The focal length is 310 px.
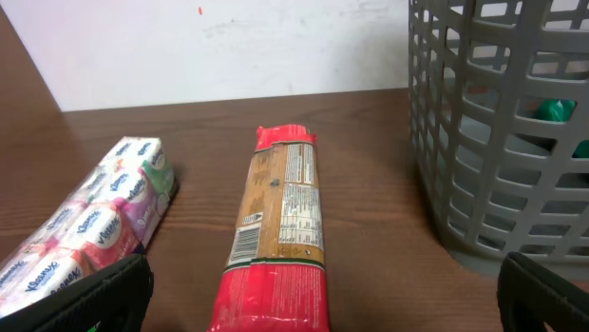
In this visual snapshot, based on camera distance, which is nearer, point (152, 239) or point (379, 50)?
point (152, 239)

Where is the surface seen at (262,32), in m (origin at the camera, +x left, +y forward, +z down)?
(0.058, 0.559, -0.242)

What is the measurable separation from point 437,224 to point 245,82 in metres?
0.46

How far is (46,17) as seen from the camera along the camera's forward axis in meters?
0.57

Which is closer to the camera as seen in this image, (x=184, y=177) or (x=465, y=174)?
(x=465, y=174)

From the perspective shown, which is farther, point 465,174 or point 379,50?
point 379,50

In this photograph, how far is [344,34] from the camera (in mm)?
553

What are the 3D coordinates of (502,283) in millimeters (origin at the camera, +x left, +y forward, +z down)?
(-48, 70, 27)

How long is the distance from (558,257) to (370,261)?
146 mm

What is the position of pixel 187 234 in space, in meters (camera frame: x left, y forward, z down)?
(0.117, 0.339, 0.075)

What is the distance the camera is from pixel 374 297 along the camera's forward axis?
259 millimetres

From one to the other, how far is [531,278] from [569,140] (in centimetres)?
14.6

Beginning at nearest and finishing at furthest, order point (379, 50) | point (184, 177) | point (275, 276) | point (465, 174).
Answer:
point (465, 174) → point (275, 276) → point (184, 177) → point (379, 50)

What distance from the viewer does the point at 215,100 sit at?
2.107ft

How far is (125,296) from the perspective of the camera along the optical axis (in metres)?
0.08

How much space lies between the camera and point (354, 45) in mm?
562

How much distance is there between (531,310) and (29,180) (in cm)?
59.5

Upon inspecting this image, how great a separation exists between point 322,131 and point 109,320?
434mm

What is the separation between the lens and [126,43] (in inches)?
23.04

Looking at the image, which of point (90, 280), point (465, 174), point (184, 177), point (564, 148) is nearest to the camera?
point (90, 280)

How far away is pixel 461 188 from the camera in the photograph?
0.785 feet

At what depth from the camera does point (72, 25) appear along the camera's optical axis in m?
0.57

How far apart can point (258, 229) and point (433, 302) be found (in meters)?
0.16
